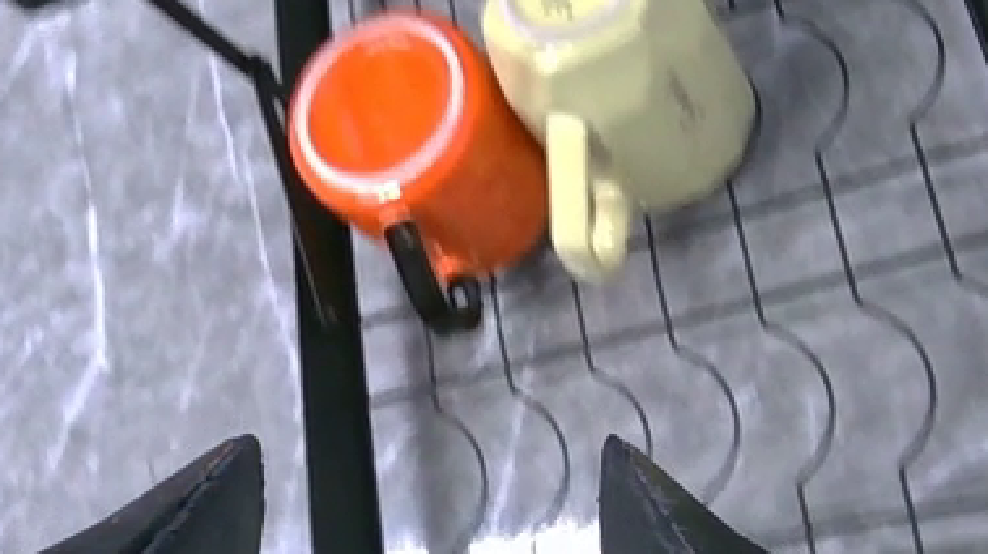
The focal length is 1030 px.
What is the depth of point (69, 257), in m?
0.589
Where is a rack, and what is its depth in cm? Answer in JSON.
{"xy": [869, 351], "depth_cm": 39.8}
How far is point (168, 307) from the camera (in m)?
0.550
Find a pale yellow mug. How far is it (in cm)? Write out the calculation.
Location: (612, 58)
Opposite edges: (527, 122), (718, 26)
Apparent size = sqrt((718 - 527)^2 + (122 - 26)^2) = 214 px
Physical size ≈ 7.4 cm
Distance = focal length * physical size / apparent size = 1030 * 7.4 / 214 = 35.6 cm
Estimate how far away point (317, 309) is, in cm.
42.8
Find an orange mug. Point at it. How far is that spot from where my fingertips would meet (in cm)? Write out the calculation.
Where the fingertips would meet: at (425, 467), depth ≈ 14.9 cm
Orange mug: at (409, 147), depth ≈ 37.5 cm
Ahead = object depth - fingertip depth = 37.5 - 14.9 = 22.6 cm
Right of the fingertips ≈ -1.4 cm
Down from the fingertips ≈ -8.9 cm
Straight-line distance = sqrt(ahead^2 + right^2 + down^2) = sqrt(22.6^2 + (-1.4)^2 + (-8.9)^2) = 24.3 cm
